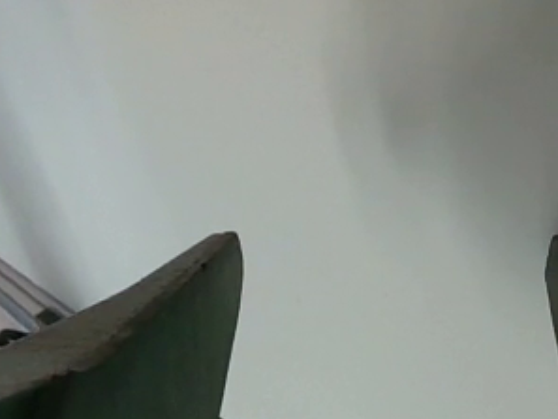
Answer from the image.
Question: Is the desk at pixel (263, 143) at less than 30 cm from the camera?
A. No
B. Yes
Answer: B

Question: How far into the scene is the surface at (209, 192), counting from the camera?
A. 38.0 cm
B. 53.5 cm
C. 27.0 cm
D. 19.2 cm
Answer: C

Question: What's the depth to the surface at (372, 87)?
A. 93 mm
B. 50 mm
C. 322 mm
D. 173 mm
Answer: D

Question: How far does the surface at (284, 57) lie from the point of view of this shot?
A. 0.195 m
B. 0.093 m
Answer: A

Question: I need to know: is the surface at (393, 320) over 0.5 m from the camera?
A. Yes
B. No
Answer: B

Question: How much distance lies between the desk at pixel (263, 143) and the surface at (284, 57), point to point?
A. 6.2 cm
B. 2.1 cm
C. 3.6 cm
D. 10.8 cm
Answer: C

